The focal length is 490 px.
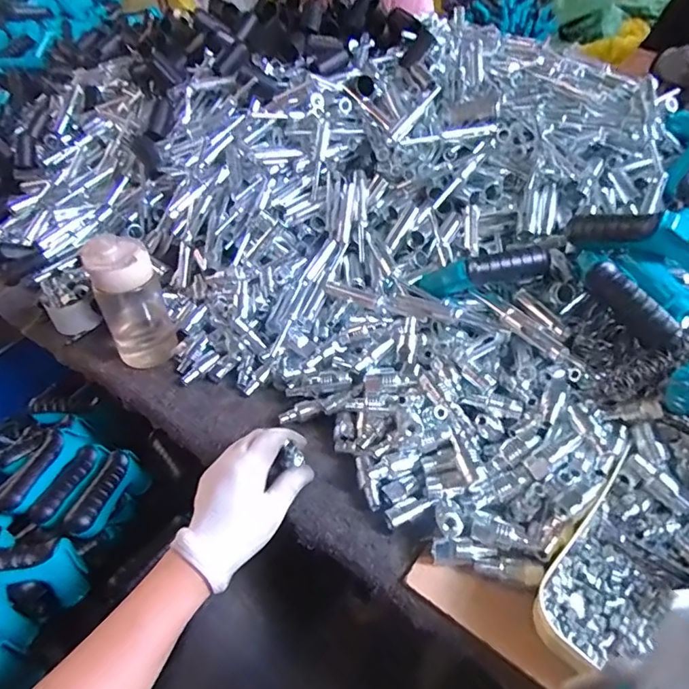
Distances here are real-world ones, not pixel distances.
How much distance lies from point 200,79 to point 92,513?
0.713m

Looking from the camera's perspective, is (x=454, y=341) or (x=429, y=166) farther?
(x=429, y=166)

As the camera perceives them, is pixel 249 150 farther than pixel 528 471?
Yes

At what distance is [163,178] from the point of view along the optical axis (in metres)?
0.797

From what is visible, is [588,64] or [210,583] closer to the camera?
[210,583]

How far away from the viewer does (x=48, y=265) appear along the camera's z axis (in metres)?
0.807

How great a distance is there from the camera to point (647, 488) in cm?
40.6

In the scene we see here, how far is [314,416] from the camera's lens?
0.537 metres

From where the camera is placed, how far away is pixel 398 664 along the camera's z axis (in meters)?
0.854

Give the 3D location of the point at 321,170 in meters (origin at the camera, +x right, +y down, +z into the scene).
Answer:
(-0.032, -0.242, 0.682)

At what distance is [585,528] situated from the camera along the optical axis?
39.1 cm

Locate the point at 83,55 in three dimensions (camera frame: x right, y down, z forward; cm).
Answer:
(-62.8, -69.4, 118.1)

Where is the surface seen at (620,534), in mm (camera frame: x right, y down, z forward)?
(218, 150, 388)

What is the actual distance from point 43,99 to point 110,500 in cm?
116.1

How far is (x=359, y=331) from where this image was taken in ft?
1.800

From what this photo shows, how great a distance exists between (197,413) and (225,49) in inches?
25.50

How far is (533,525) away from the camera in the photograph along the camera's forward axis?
0.415 metres

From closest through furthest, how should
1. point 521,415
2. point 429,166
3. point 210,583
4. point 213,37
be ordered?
point 210,583, point 521,415, point 429,166, point 213,37

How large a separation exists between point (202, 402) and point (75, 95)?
34.33 inches

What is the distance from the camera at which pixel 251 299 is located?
0.624 meters

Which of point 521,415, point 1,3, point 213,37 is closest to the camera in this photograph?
point 521,415

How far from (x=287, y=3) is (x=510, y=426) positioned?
0.864 m

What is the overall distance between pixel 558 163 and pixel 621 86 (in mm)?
225
